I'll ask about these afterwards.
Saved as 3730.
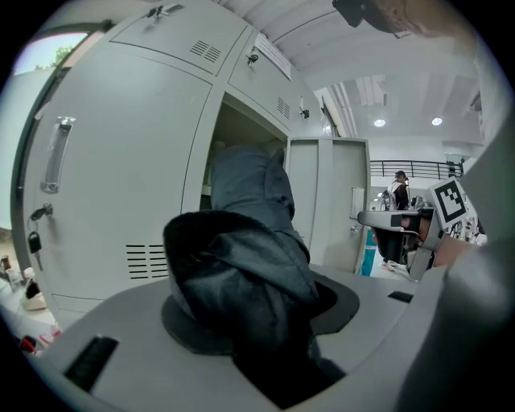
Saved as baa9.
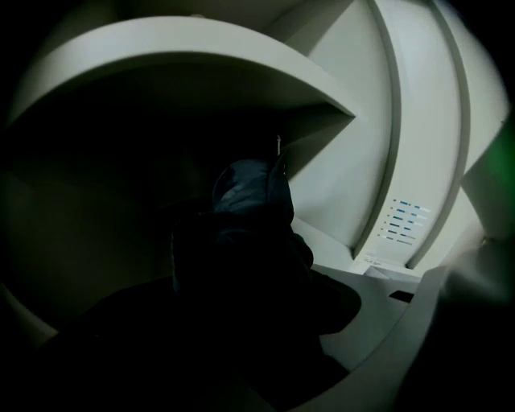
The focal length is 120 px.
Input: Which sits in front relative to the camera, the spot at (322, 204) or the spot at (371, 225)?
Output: the spot at (371, 225)
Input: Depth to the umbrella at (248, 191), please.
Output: 127 mm
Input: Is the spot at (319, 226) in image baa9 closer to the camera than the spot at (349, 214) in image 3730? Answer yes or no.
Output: yes
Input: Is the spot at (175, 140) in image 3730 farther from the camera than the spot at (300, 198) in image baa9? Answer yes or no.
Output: no
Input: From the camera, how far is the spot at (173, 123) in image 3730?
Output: 151 mm
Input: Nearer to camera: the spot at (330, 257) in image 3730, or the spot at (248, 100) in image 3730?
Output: the spot at (248, 100) in image 3730
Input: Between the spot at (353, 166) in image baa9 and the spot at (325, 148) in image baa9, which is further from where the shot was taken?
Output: the spot at (325, 148) in image baa9
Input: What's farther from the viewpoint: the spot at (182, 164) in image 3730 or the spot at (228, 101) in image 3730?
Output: the spot at (228, 101) in image 3730
